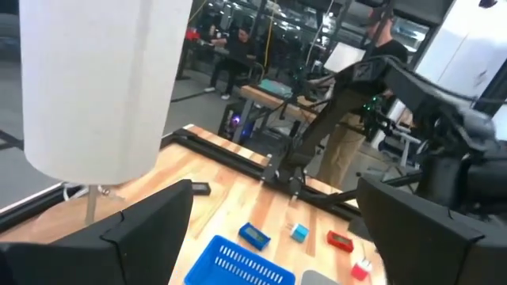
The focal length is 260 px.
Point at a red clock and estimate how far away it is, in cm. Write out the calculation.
Location: (337, 240)
Edge pixels: (327, 236), (353, 247)
Apparent size = sqrt((353 - 327)^2 + (247 - 236)^2) = 28 px
Physical size: about 6.8 cm
Depth = focal length * physical size / apparent size = 260 * 6.8 / 28 = 63.1 cm
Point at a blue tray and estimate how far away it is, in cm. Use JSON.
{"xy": [227, 265], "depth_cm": 45.5}
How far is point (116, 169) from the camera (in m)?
0.303
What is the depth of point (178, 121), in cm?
312.1
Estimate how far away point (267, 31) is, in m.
4.304
